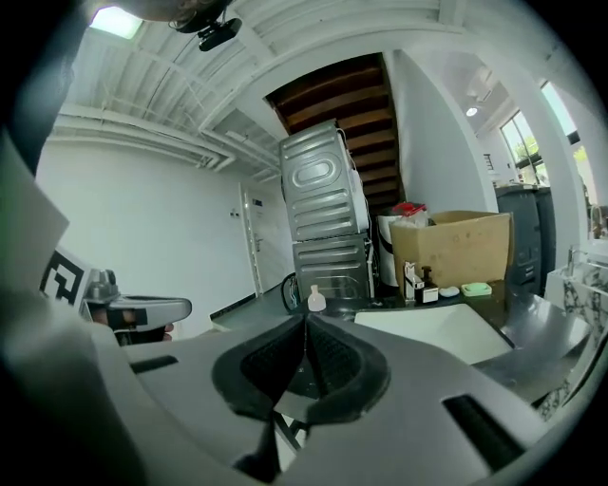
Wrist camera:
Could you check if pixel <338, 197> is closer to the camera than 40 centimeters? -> No.
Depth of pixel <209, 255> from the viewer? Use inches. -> 70.6
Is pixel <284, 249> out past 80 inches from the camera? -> Yes.
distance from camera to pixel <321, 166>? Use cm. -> 89.8
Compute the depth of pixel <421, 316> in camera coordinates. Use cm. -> 38.5
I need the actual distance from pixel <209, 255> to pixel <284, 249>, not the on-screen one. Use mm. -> 1754
